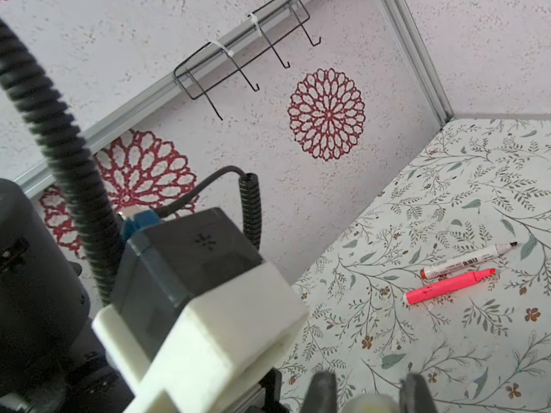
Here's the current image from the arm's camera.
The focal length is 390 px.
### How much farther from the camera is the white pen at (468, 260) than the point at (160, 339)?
approx. 34.3 centimetres

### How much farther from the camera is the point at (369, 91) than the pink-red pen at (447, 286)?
approx. 32.0 centimetres

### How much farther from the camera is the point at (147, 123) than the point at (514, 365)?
approx. 31.7 centimetres

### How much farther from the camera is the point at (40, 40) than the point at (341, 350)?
approx. 8.5 centimetres

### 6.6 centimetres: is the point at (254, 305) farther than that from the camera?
yes

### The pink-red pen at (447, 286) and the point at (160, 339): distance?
approx. 42.4 centimetres

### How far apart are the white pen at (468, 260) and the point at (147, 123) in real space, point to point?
approx. 52.0 centimetres

